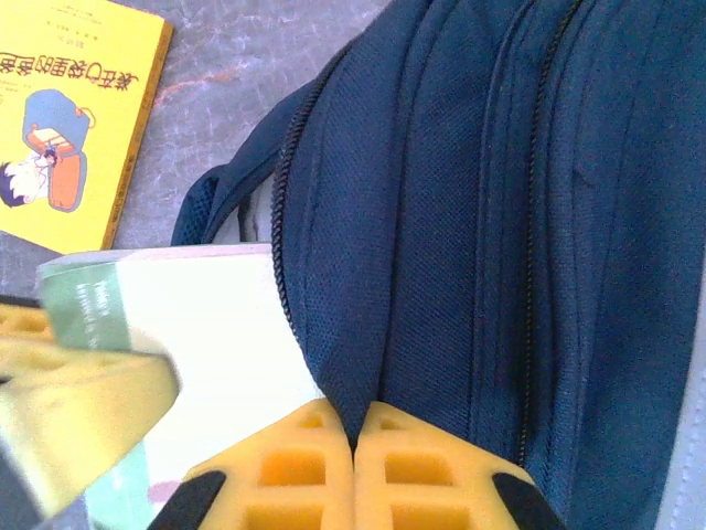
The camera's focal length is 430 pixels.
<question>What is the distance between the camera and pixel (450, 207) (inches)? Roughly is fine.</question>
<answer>4 in</answer>
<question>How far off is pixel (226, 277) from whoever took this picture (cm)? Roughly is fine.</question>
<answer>11 cm</answer>
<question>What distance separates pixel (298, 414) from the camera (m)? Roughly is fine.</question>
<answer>0.08 m</answer>
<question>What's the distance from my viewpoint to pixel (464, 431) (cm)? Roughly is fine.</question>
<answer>10 cm</answer>
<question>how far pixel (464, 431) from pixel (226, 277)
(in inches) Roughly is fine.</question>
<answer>3 in</answer>
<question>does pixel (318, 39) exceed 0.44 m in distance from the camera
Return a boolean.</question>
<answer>false</answer>
